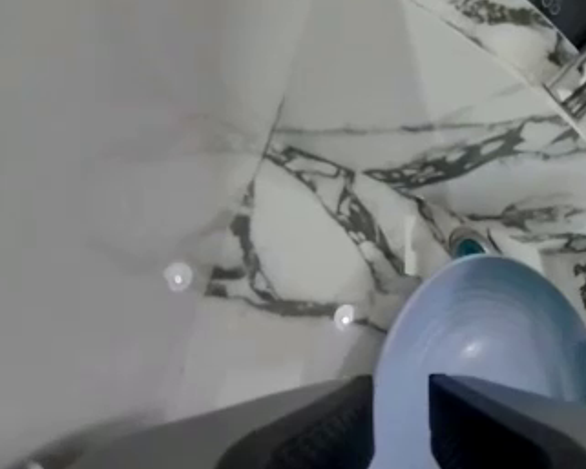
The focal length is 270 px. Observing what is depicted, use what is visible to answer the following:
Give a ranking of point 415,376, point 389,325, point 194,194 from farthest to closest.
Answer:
point 194,194, point 389,325, point 415,376

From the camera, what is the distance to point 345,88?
0.544ft

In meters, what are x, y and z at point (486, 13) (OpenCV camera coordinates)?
(0.127, -0.176, 0.141)

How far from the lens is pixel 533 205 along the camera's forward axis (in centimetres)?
18.2

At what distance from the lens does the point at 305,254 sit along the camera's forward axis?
177mm

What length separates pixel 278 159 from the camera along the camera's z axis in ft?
0.691

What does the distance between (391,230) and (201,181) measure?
13.7cm

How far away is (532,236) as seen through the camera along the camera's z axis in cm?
21.5

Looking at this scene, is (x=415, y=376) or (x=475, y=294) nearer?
(x=415, y=376)

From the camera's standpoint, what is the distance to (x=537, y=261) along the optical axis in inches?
8.66

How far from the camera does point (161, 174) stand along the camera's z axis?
18.5cm

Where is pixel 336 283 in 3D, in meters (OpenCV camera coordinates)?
(0.026, 0.031, 0.170)

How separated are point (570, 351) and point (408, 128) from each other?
0.250m

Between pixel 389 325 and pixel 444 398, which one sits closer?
pixel 444 398

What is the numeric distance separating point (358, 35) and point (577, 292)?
370mm

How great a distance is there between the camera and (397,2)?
11.3 cm

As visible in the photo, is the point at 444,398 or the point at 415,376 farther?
the point at 415,376

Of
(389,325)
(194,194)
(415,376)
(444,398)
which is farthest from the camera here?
(194,194)

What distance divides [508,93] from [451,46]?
4.9 centimetres

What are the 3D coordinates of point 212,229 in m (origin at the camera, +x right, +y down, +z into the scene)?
(-0.048, -0.003, 0.173)

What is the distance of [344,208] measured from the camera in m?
0.201

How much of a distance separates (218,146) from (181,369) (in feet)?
0.461

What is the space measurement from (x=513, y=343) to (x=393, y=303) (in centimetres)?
11.2
